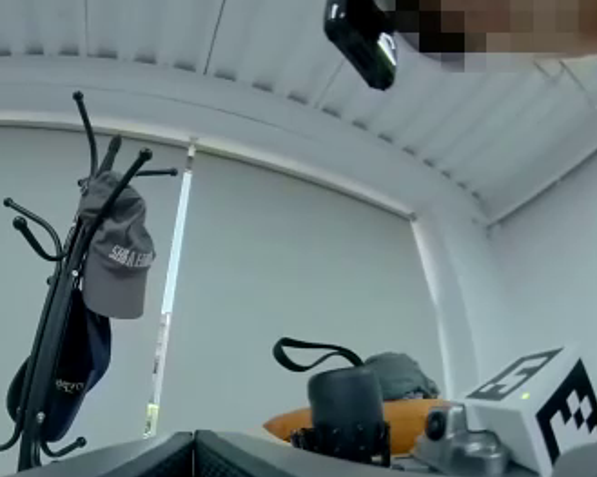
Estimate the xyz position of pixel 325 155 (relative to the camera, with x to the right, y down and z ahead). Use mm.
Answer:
(196, -563, 1968)

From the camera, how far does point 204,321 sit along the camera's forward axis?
1052 mm

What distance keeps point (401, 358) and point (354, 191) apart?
1529 mm

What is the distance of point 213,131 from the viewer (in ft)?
5.287

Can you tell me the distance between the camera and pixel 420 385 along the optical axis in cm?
64.9

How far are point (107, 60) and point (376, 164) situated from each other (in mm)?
1904

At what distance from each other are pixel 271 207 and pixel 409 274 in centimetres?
109.4

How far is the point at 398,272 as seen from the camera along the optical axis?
194.8 cm

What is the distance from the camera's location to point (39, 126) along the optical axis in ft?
3.784

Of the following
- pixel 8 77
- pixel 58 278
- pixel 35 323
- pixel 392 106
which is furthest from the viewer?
pixel 392 106

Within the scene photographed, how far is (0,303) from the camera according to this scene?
2.055 ft

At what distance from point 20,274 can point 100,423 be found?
2.370ft

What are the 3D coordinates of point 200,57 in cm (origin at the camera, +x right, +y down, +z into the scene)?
(-49.2, -112.2, 150.9)

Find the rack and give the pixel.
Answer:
(53, 341)

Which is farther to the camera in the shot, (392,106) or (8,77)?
(392,106)

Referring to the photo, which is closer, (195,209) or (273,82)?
(195,209)

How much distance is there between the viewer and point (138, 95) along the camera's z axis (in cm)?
139.4

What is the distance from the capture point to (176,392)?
2.744 feet
